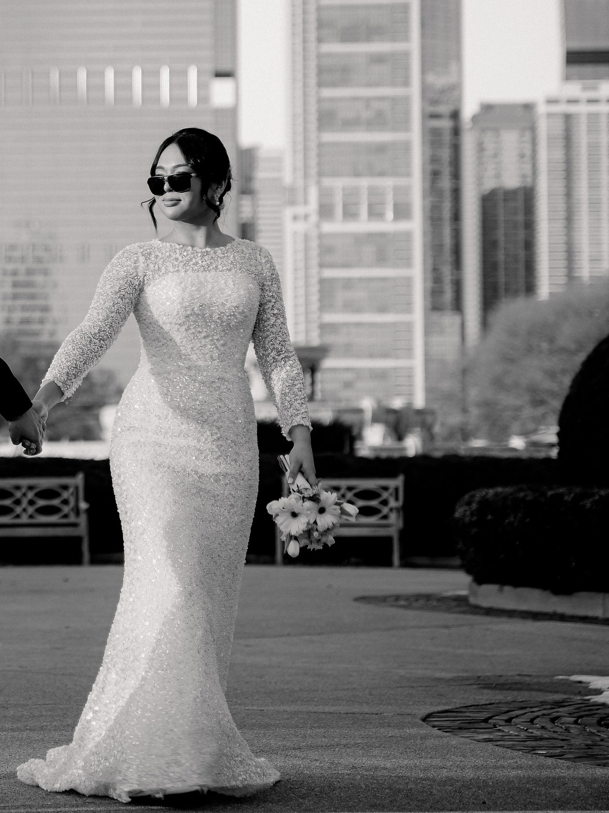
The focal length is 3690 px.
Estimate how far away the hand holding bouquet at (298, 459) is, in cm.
932.0
